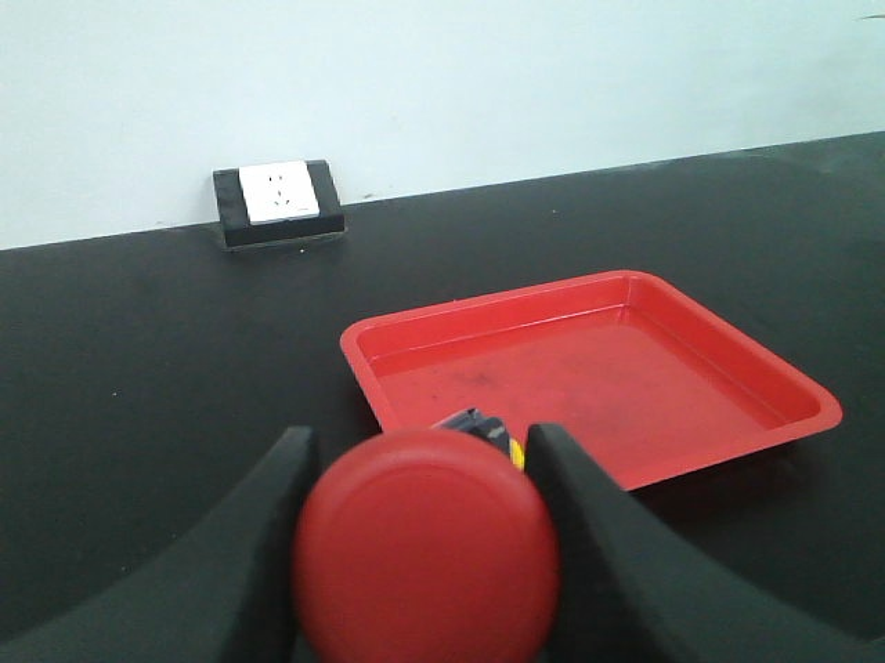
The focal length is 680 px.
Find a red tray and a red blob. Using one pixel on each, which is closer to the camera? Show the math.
Red tray: at (665, 392), depth ≈ 57.3 cm
Red blob: at (425, 555), depth ≈ 9.0 cm
Comparison: 9.0 < 57.3
Closer to the camera: red blob
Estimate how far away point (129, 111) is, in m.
0.808
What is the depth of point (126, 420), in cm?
54.9
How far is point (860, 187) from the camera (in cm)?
101.0
